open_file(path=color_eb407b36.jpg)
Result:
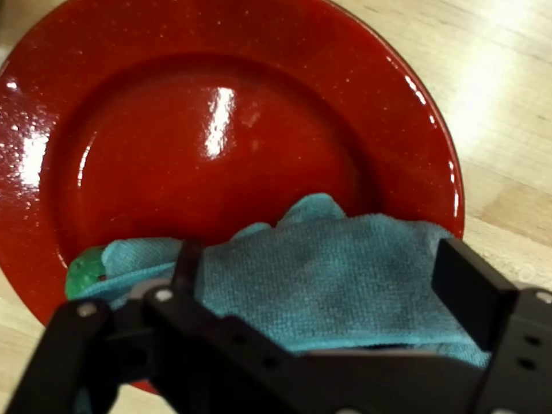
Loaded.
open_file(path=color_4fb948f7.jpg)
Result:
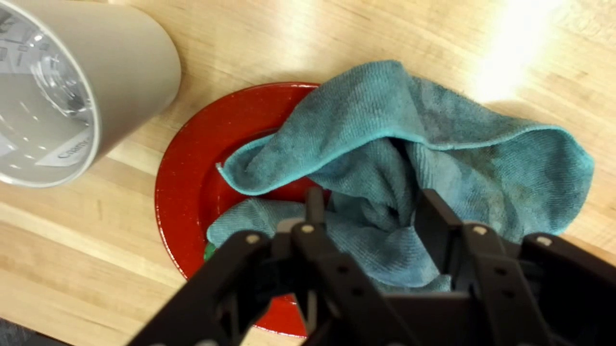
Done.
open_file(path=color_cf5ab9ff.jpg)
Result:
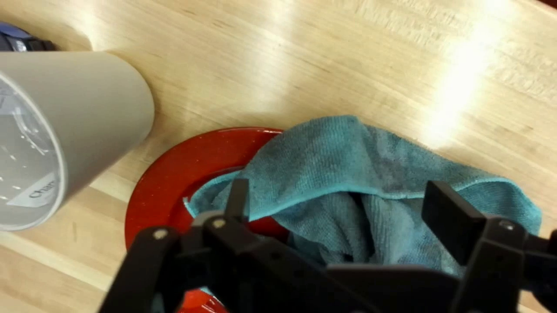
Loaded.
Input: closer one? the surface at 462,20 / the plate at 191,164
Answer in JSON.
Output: {"estimate": "surface at 462,20"}
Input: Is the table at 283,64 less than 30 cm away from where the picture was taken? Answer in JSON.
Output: {"estimate": true}
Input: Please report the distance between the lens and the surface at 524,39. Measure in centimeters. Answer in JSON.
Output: {"estimate_cm": 21.6}
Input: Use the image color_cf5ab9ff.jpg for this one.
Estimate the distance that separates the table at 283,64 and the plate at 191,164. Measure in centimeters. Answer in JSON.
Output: {"estimate_cm": 11.1}
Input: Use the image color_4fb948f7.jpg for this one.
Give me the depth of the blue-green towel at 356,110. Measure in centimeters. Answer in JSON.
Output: {"estimate_cm": 20.3}
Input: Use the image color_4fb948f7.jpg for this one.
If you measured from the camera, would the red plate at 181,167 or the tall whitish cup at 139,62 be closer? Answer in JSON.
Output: {"estimate": "tall whitish cup"}
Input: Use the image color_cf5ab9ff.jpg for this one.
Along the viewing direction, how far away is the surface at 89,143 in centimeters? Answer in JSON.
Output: {"estimate_cm": 18.2}
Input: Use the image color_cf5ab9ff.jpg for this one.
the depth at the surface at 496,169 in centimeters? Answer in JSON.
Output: {"estimate_cm": 25.2}
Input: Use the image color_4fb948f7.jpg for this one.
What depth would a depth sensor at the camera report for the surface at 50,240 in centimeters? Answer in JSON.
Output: {"estimate_cm": 38.5}
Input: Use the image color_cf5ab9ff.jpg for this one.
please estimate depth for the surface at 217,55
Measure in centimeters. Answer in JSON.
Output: {"estimate_cm": 24.9}
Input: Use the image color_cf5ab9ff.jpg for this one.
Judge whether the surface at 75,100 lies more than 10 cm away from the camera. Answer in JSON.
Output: {"estimate": true}
